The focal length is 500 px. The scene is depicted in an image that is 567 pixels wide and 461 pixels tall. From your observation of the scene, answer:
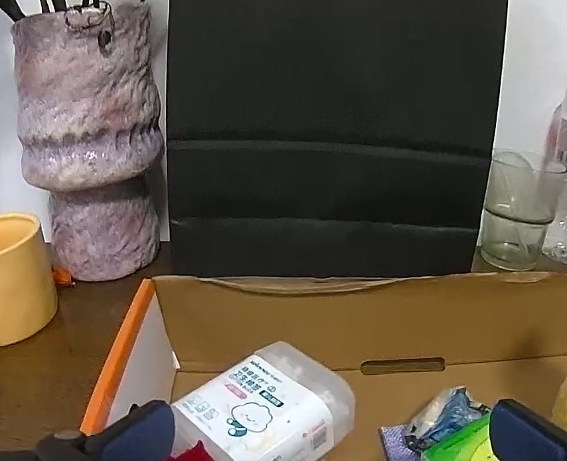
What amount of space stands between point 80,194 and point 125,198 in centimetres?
4.2

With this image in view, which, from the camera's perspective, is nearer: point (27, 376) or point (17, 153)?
point (27, 376)

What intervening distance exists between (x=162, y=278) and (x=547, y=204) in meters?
0.369

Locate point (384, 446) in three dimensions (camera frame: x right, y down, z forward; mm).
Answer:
(56, 121, 257)

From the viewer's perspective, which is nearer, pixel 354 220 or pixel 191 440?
pixel 191 440

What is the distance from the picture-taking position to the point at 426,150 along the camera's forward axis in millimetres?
374

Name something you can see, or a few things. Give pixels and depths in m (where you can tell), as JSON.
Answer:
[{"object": "black paper bag", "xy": [335, 82], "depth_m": 0.364}, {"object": "clear cotton-swab tub", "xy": [263, 408]}, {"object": "open cardboard box", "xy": [268, 321], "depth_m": 0.309}, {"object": "glass", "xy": [518, 216]}]

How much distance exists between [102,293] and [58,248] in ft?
0.217

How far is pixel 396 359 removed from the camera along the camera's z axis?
32.7 centimetres

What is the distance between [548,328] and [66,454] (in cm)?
33.3

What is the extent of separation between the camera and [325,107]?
37.1 centimetres

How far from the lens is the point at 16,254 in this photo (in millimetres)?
340

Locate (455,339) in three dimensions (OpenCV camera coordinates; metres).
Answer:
(0.117, 0.074, 0.318)

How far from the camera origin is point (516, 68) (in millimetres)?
455

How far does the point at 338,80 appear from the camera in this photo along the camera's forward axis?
36.3 centimetres

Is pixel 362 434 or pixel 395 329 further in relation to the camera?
pixel 395 329

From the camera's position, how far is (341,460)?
25.2cm

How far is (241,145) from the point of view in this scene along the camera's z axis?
383 millimetres
